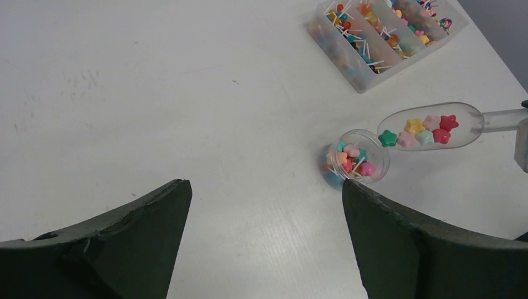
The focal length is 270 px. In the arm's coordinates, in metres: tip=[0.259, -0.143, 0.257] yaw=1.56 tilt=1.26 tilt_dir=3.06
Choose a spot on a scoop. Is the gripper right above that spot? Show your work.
Scoop: pixel (477, 123)
Going straight down, the gripper lands at: (228, 228)
Error right in the picture ≈ 0.275 m
Error up in the picture ≈ 0.113 m
Picture right, in the arm's axes = (cos(yaw), sin(yaw)) = (cos(1.56), sin(1.56)) = (0.011, 1.000)
Picture up, in the arm's axes = (-sin(yaw), cos(yaw)) = (-1.000, 0.011)
Move = error right × picture right + error up × picture up = 0.275 × (0.011, 1.000) + 0.113 × (-1.000, 0.011) = (-0.110, 0.276) m
Target = tip + move = (0.259, -0.143) + (-0.110, 0.276) = (0.149, 0.133) m
Distance to move = √((-0.110)² + 0.276²) = 0.297 m
Lined up (within 0.02 m)? 0.297 ≥ 0.02, so no
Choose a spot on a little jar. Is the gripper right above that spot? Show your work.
Little jar: pixel (358, 142)
Going straight down, the gripper lands at: (228, 228)
Error right in the picture ≈ 0.180 m
Error up in the picture ≈ 0.123 m
Picture right, in the arm's axes = (cos(yaw), sin(yaw)) = (cos(1.56), sin(1.56)) = (0.011, 1.000)
Picture up, in the arm's axes = (-sin(yaw), cos(yaw)) = (-1.000, 0.011)
Move = error right × picture right + error up × picture up = 0.180 × (0.011, 1.000) + 0.123 × (-1.000, 0.011) = (-0.121, 0.181) m
Target = tip + move = (0.259, -0.143) + (-0.121, 0.181) = (0.138, 0.038) m
Distance to move = √((-0.121)² + 0.181²) = 0.218 m
Lined up (within 0.02 m)? 0.218 ≥ 0.02, so no
